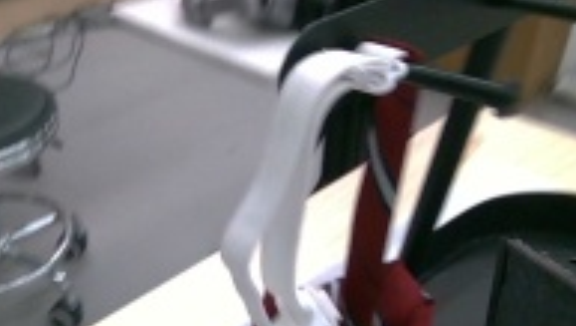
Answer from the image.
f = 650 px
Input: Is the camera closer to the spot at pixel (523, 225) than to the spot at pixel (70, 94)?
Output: yes
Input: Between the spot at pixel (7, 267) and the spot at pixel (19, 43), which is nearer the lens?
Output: the spot at pixel (7, 267)
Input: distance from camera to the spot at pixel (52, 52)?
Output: approximately 2.29 m
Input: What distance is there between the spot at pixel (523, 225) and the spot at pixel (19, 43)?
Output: approximately 2.32 m
